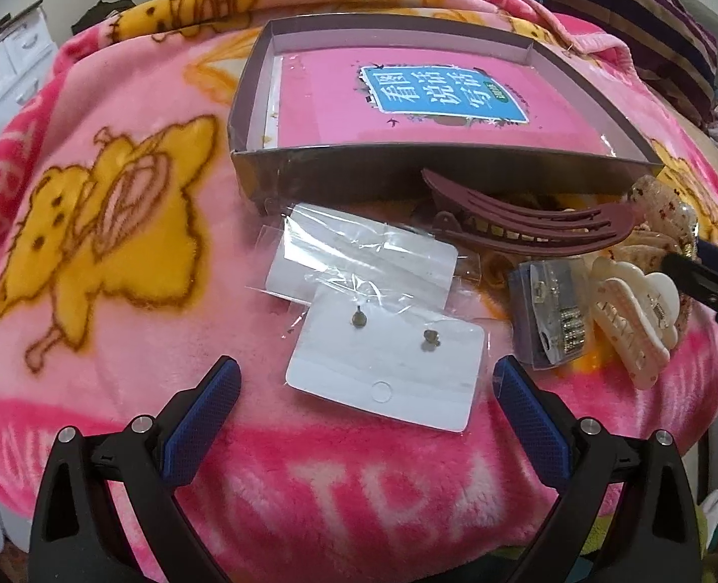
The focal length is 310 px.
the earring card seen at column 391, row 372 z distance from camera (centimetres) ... 10
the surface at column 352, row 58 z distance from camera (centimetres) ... 22
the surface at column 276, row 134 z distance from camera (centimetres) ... 17
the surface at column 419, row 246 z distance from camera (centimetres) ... 12
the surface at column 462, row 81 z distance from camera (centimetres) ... 21
